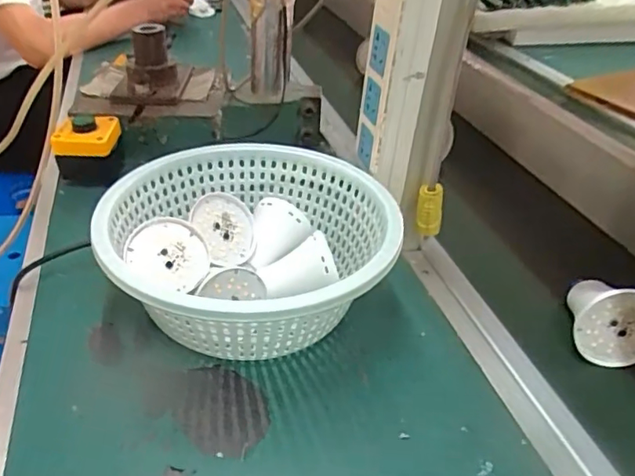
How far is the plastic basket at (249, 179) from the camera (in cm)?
47.8
